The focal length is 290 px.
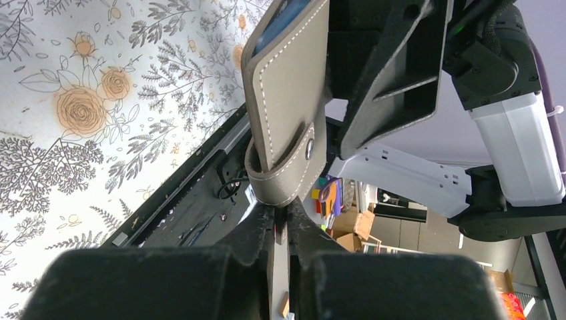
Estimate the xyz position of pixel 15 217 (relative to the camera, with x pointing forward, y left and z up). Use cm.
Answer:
(20.4, 19.3, -3.9)

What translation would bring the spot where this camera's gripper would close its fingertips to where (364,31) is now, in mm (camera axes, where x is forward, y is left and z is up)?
(31, -53, 102)

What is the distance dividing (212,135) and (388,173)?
0.25 meters

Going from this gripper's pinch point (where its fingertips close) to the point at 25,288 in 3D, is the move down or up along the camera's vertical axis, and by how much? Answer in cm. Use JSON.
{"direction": "down", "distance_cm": 7.5}

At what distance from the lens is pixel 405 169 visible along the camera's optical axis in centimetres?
39.8

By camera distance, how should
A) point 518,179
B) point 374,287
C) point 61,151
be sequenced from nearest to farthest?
point 374,287 < point 61,151 < point 518,179

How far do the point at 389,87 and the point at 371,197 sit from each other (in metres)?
1.38

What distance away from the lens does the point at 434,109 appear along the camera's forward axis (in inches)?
6.81

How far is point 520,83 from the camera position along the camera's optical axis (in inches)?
9.49

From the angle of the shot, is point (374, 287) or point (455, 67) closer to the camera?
point (374, 287)

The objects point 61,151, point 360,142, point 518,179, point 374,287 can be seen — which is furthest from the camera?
point 518,179

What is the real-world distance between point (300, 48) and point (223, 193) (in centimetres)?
34.2

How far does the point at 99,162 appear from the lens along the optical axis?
0.843 feet

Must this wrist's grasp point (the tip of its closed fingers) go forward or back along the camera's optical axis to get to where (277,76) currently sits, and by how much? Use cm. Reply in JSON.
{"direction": "back", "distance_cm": 5.6}

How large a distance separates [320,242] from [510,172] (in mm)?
345

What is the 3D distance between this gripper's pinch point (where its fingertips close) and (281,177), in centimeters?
4.0

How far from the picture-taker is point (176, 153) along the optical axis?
34.0 cm

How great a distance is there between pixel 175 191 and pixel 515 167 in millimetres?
389

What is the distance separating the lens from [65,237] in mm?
234

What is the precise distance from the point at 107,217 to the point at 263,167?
0.23 meters

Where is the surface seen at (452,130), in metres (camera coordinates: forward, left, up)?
(0.665, -0.394, 0.077)

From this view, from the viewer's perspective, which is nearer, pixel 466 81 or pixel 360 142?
pixel 360 142

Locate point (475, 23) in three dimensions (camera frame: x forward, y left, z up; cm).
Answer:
(22.5, -15.2, 11.1)

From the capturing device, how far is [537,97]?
9.83 inches

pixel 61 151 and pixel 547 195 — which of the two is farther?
pixel 547 195

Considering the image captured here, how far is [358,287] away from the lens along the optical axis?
0.03m

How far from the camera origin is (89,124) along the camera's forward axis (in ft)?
0.81
